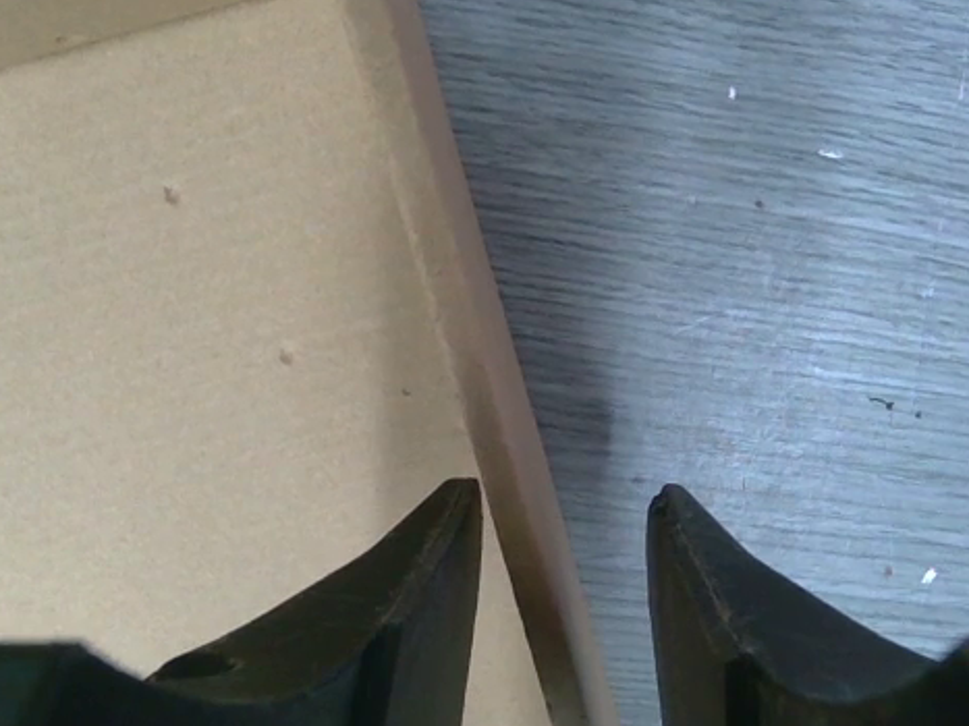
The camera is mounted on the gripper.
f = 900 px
approach-axis distance from the fingertips to the cardboard near (113, 351) ... 3.4 cm.
the cardboard near (113, 351) lateral offset from jaws ... 8.5 cm left.
